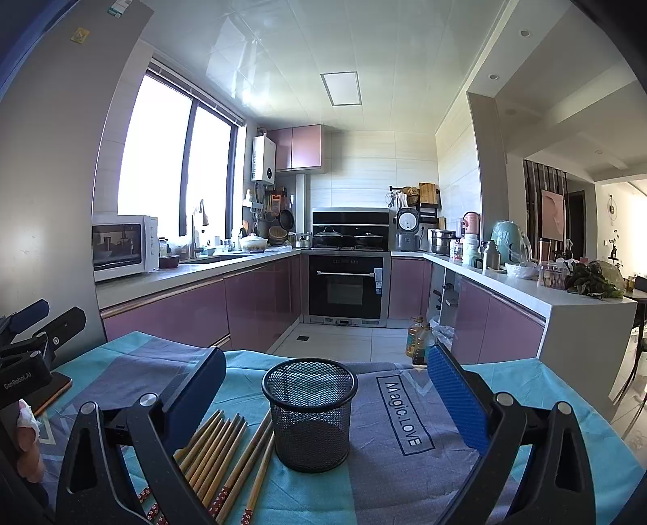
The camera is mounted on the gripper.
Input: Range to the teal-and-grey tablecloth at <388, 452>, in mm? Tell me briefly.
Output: From the lens, the teal-and-grey tablecloth at <388, 452> is about 214 millimeters away.
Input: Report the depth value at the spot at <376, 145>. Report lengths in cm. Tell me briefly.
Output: The spot at <376, 145> lies at roughly 275.8 centimeters from the camera.
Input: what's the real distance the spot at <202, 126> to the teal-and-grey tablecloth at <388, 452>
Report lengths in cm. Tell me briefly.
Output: distance from the spot at <202, 126> to the teal-and-grey tablecloth at <388, 452> is roughly 256.5 centimeters
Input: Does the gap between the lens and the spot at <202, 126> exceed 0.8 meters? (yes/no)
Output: Yes.
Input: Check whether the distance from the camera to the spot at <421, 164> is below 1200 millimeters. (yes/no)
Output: No.
